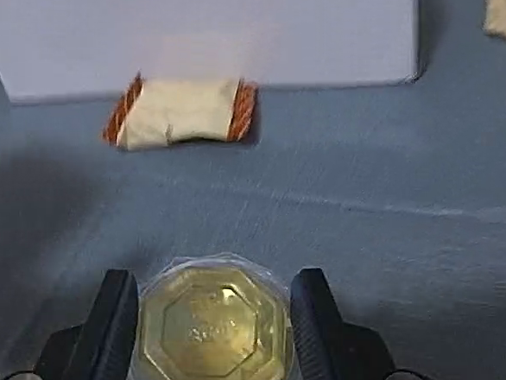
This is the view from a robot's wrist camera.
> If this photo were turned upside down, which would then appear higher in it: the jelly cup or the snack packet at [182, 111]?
The jelly cup.
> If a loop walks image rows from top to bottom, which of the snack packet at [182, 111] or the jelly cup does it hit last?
The jelly cup.
